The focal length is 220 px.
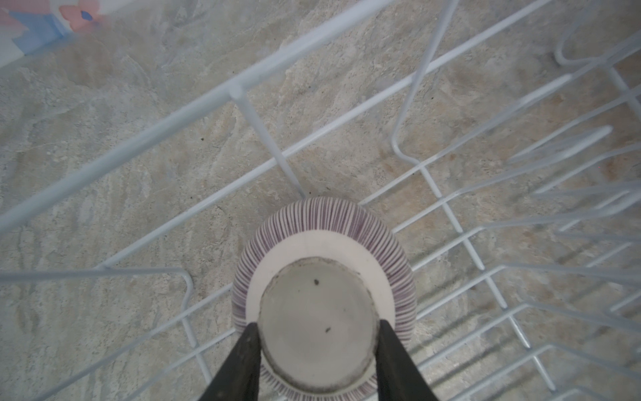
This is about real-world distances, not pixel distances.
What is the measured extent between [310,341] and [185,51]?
237 mm

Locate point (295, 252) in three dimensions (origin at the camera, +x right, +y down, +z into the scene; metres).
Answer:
(-0.009, 0.020, 0.102)

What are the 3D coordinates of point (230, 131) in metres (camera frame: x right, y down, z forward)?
(-0.072, -0.058, 0.189)

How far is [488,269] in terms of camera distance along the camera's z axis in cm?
16.7

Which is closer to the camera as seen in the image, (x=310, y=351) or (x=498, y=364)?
(x=310, y=351)

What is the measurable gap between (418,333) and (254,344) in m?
0.14

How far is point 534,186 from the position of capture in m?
0.17

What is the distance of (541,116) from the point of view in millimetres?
175

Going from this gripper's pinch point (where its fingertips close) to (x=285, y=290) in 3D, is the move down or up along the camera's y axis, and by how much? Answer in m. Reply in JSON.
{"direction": "up", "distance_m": 0.020}

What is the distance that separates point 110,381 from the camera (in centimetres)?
17.6

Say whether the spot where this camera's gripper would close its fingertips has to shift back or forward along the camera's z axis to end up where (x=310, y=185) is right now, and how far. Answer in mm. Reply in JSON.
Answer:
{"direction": "forward", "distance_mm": 86}

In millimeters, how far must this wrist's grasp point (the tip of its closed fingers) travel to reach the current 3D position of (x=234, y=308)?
40

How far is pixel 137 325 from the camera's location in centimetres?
17.8

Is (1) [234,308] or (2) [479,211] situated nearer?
(1) [234,308]

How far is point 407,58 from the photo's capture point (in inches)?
7.31

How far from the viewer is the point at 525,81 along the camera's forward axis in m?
0.18

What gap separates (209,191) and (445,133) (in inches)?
7.67

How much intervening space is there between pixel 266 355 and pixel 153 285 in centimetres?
14.8

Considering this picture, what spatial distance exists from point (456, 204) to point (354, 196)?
3.08 inches

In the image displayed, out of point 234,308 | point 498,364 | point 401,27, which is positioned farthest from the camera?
point 401,27

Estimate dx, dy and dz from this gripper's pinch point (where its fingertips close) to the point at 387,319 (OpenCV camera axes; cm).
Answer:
(3.2, -0.4, 0.4)

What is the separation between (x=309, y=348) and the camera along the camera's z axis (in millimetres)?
84

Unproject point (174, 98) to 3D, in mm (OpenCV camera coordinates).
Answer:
(-122, -87, 195)

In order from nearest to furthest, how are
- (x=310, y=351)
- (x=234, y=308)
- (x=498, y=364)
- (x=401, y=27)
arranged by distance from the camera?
(x=310, y=351) < (x=234, y=308) < (x=498, y=364) < (x=401, y=27)

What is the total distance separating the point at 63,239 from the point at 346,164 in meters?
0.24

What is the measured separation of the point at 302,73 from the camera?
0.19 m
